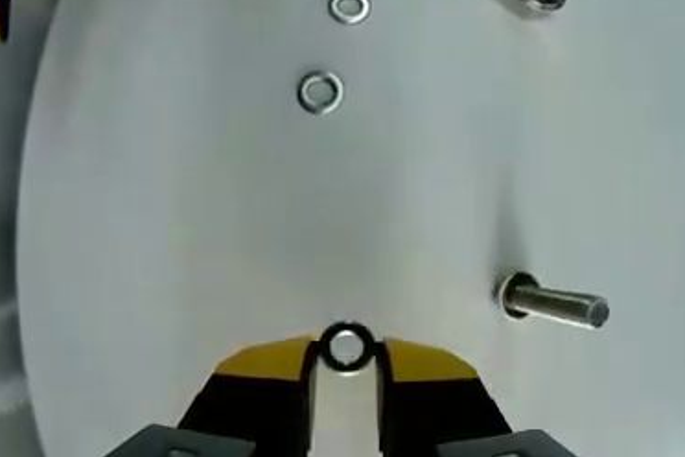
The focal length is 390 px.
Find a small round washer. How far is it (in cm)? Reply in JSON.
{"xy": [321, 89], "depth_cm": 16.0}
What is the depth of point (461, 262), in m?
0.144
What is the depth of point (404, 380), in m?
0.085
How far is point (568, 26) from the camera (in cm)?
16.5
